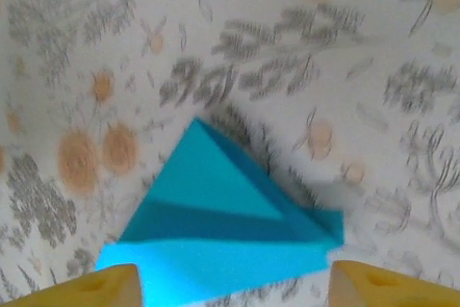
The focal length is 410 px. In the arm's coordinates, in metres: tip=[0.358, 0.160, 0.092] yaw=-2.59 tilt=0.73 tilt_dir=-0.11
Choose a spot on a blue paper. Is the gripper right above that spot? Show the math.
Blue paper: at (213, 232)
Where the gripper would land: (352, 214)
Offset right in the picture ≈ -0.047 m
Offset up in the picture ≈ -0.008 m
Picture right, in the arm's axes = (cos(yaw), sin(yaw)) = (cos(-2.59), sin(-2.59)) = (-0.852, -0.524)
Picture up, in the arm's axes = (-sin(yaw), cos(yaw)) = (0.524, -0.852)
Move = offset right · picture right + offset up · picture up = -0.047 · (-0.852, -0.524) + (-0.008) · (0.524, -0.852) = (0.036, 0.031) m
Target = tip + move = (0.358, 0.160) + (0.036, 0.031) = (0.394, 0.191) m
Length of the move = √(0.036² + 0.031²) = 0.048 m
Lined up (within 0.02 m)? 0.048 ≥ 0.02, so no
